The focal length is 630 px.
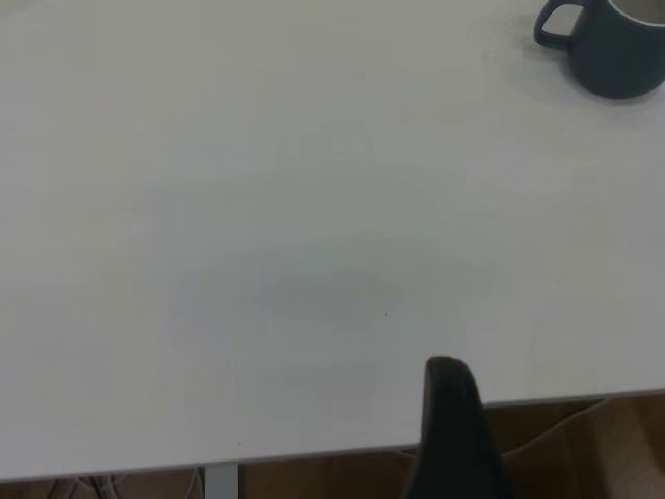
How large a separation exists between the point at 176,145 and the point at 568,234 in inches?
13.35

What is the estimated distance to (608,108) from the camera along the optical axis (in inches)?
22.37

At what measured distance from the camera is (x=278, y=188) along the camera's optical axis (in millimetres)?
537

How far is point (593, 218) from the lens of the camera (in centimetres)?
52.1

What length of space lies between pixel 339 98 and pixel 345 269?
17.0 centimetres

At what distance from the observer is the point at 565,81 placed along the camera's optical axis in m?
0.582

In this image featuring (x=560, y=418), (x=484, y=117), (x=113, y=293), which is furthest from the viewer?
(x=560, y=418)

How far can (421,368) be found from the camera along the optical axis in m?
0.118

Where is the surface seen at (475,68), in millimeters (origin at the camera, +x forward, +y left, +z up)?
(590, -125, 174)

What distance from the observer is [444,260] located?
19.98 inches

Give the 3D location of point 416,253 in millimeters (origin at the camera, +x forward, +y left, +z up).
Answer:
(510, -61, 3)

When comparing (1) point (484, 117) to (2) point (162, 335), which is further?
(1) point (484, 117)

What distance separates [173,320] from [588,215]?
0.342 meters

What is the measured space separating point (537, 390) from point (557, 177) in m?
0.185

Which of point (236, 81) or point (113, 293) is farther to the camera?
point (236, 81)

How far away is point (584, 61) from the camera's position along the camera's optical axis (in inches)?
21.95

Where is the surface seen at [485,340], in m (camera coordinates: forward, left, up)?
(0.479, -0.110, -0.063)

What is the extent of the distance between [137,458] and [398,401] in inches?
7.36

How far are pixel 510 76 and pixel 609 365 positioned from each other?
0.897ft

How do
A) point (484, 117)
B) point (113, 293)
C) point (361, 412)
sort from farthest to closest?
point (484, 117)
point (113, 293)
point (361, 412)

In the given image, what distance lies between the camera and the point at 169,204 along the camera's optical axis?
53.2cm

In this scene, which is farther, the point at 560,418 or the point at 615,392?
the point at 560,418

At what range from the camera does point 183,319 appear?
1.604 feet
